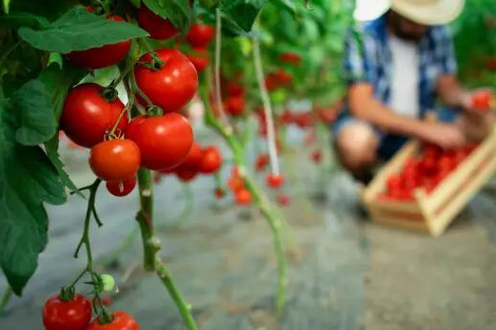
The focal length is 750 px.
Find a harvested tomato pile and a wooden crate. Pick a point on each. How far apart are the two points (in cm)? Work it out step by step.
Harvested tomato pile: pixel (425, 171), depth ≈ 286.1 cm
Wooden crate: pixel (440, 198), depth ≈ 255.7 cm
Difference across the image ≈ 8.1 cm
Depth difference = 286.1 - 255.7 = 30.4 cm
Total distance = √(difference across the image² + depth difference²) = √(8.1² + 30.4²) = 31.5 cm
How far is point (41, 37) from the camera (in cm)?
114.5
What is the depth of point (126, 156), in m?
1.166
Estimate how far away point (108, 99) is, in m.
1.202
